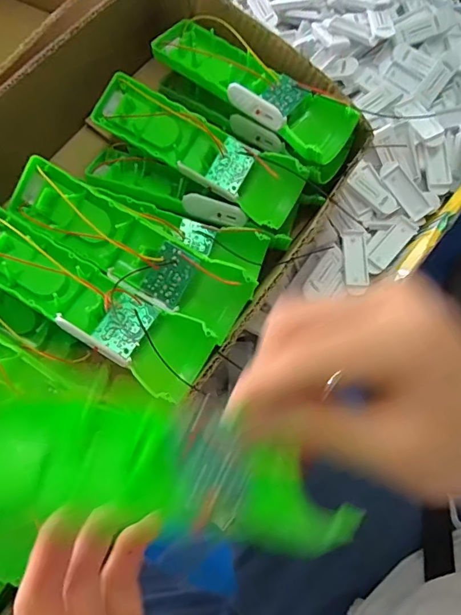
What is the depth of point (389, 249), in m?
0.40
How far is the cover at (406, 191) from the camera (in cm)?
40.9
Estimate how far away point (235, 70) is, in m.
0.32
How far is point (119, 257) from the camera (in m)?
0.27
